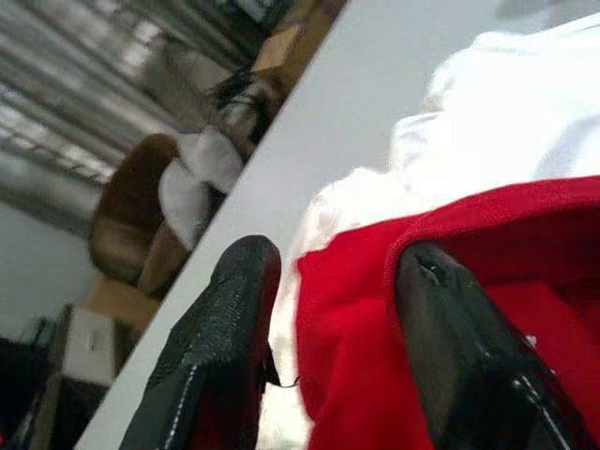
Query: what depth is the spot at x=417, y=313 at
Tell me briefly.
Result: Roughly 3.1 in.
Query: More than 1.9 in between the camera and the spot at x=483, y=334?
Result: Yes
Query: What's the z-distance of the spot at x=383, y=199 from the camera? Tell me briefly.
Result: It's 10.7 in away.
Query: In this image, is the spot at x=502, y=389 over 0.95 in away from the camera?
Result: Yes
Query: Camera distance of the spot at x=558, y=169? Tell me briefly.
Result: I'd say 7.8 in.
